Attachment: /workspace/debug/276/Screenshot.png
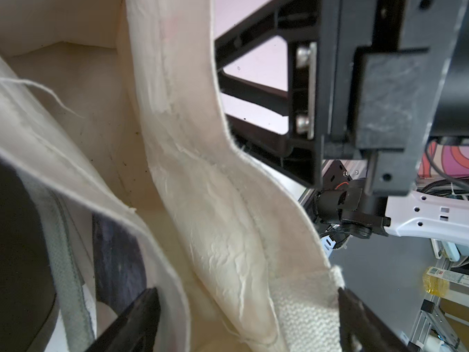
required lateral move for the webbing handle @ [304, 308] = right
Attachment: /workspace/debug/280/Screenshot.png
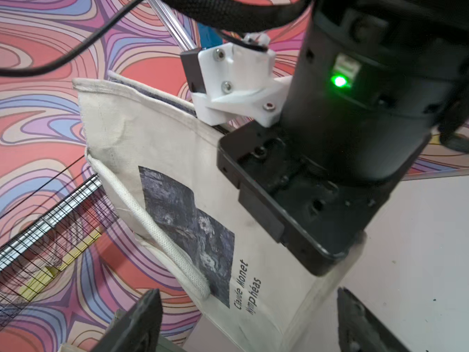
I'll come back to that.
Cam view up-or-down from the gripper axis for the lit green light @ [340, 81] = up
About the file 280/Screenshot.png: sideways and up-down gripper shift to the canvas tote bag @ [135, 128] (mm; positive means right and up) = [-108, 20]
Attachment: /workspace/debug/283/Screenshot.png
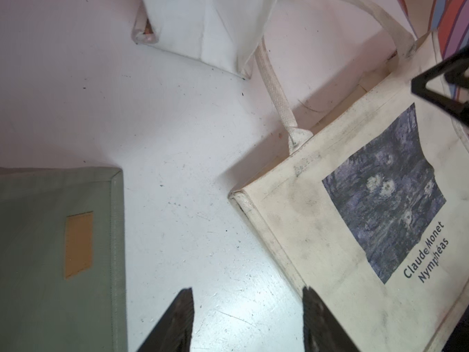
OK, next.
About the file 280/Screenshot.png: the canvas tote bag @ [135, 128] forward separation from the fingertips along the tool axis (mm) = 158
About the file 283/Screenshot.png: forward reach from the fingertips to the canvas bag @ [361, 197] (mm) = 200
